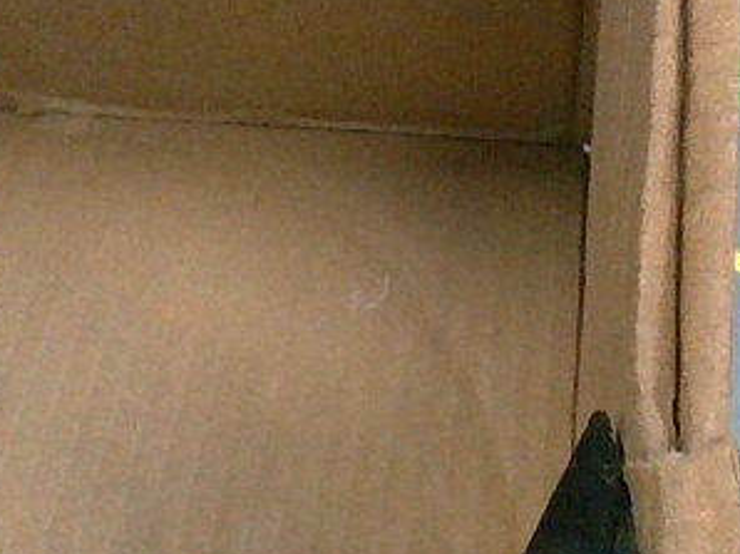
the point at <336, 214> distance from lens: 0.293 m
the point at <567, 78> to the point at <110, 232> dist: 0.138 m
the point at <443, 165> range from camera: 0.293 m
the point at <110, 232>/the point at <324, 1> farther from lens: the point at <110, 232>
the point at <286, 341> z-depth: 0.278 m
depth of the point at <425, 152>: 0.296 m
